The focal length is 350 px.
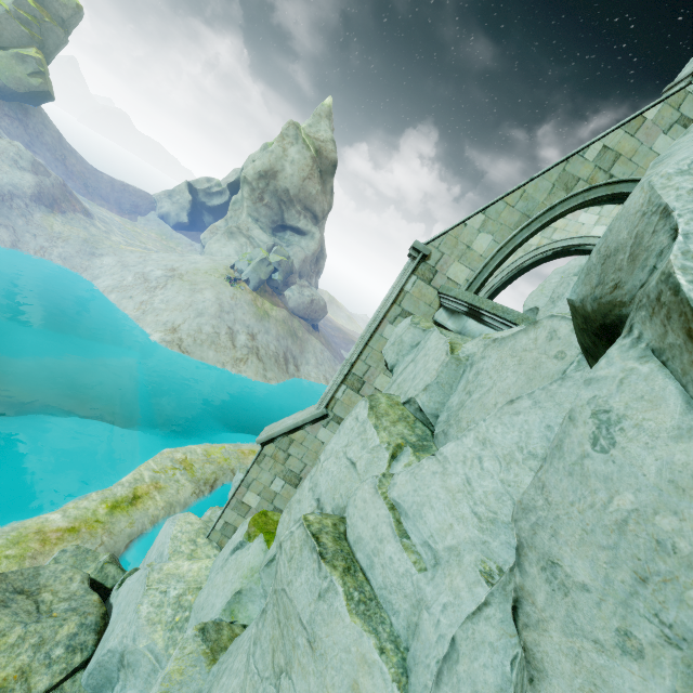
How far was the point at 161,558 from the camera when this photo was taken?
934cm

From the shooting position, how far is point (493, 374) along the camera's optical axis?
374 centimetres

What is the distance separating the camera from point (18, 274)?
3023cm

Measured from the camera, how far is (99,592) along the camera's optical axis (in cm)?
909

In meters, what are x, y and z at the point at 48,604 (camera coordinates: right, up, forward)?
(-6.70, -5.80, 7.78)

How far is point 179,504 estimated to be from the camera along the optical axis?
1719 centimetres

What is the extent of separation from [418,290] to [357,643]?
7.31 metres

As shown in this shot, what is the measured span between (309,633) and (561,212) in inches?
359

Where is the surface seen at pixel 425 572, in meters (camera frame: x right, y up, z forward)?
(0.52, -1.48, 2.28)

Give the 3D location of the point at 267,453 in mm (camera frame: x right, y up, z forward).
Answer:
(-2172, -2951, 9586)

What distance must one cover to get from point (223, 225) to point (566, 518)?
5467 cm

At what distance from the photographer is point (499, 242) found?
26.7 feet

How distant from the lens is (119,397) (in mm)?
27031

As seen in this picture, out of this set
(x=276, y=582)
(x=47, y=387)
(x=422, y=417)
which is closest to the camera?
(x=276, y=582)

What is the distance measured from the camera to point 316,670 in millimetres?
2314

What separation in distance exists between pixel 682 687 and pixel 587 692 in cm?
22

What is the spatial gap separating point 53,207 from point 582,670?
50276 mm

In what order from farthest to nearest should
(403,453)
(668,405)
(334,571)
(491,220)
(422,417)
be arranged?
(491,220) > (422,417) > (403,453) > (334,571) > (668,405)

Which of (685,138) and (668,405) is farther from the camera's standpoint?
(685,138)

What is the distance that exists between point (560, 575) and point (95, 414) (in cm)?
3138

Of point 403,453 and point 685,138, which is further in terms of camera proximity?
point 403,453

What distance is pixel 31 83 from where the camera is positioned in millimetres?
44562

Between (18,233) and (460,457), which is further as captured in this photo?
(18,233)
